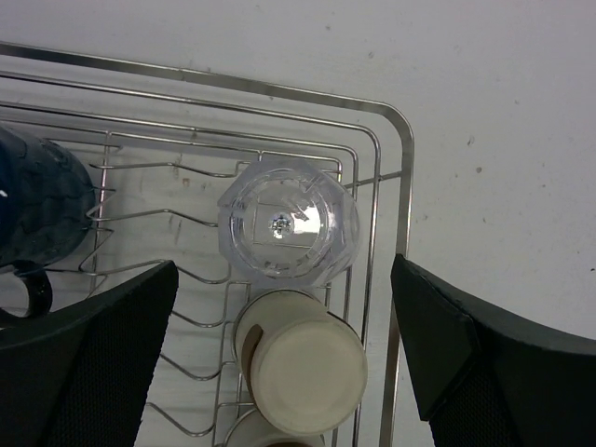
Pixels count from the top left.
[request] What left-right shift would put the TCP in line with the dark blue mug?
[reply] left: 0.131 m
[request] How far forward is the dish rack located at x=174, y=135, measured from the fingertips along where the gripper points?
[reply] 0.167 m
[request] With 0.03 m more along my pointing direction, would I still be short of the dark blue mug?
[reply] yes
[request] need to line the fingers up with the dish rack, which way, left or right?
[reply] left
